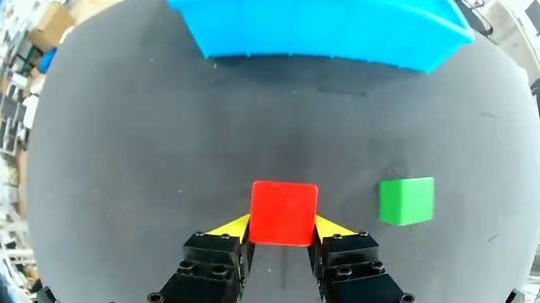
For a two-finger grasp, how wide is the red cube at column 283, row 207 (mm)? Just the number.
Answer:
32
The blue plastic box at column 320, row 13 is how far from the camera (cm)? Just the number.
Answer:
10.5
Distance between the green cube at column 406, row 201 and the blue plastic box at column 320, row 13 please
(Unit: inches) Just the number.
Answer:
5.1
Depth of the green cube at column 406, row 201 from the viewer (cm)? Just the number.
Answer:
10.3
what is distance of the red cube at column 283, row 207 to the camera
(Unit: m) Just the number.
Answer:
0.093
